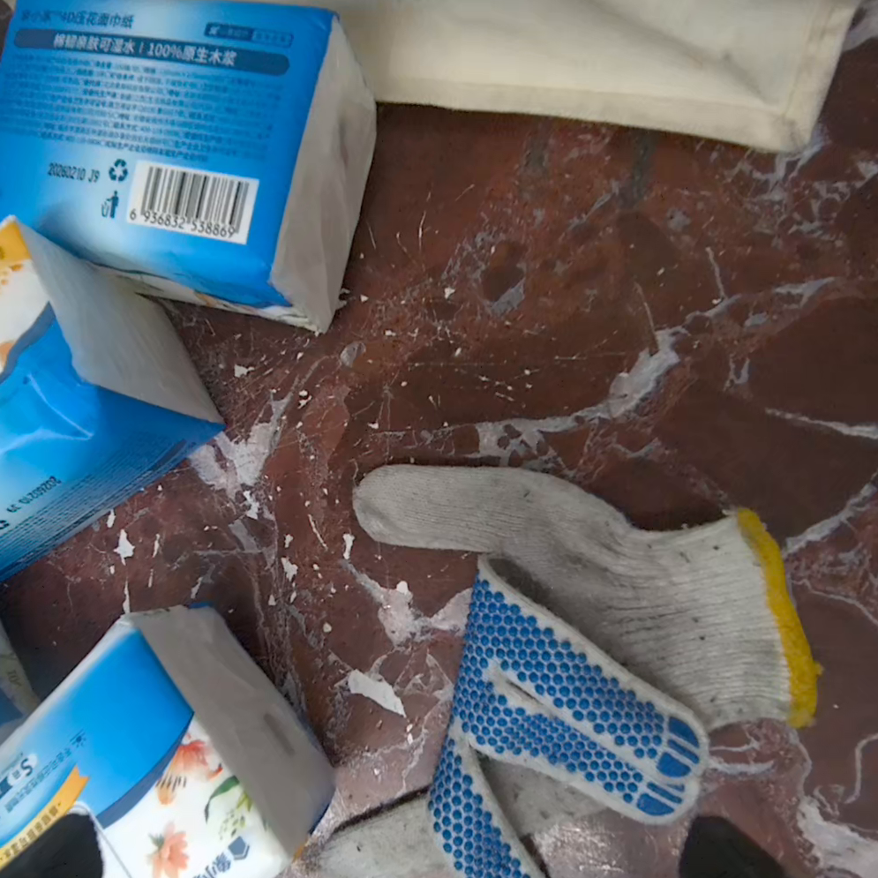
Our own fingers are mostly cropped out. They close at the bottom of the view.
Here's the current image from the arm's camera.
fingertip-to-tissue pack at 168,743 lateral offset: 71 mm left
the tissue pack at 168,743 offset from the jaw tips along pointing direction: 75 mm
